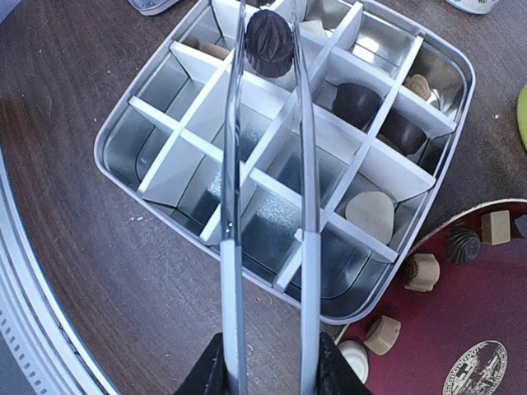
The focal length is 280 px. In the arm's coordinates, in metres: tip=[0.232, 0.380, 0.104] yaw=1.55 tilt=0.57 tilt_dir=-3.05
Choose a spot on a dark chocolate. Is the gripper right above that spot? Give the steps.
Dark chocolate: at (462, 242)
Where the gripper would land: (281, 295)
Offset right in the picture ≈ 0.125 m
Offset up in the picture ≈ 0.030 m
Picture right, in the arm's axes = (cos(yaw), sin(yaw)) = (cos(1.55), sin(1.55)) = (0.021, 1.000)
Picture up, in the arm's axes = (-sin(yaw), cos(yaw)) = (-1.000, 0.021)
Move = offset right × picture right + offset up × picture up = 0.125 × (0.021, 1.000) + 0.030 × (-1.000, 0.021) = (-0.027, 0.126) m
Target = tip + move = (0.232, 0.380) + (-0.027, 0.126) = (0.205, 0.506) m
Length of the move = √((-0.027)² + 0.126²) = 0.129 m
Lined up (within 0.02 m)? 0.129 ≥ 0.02, so no
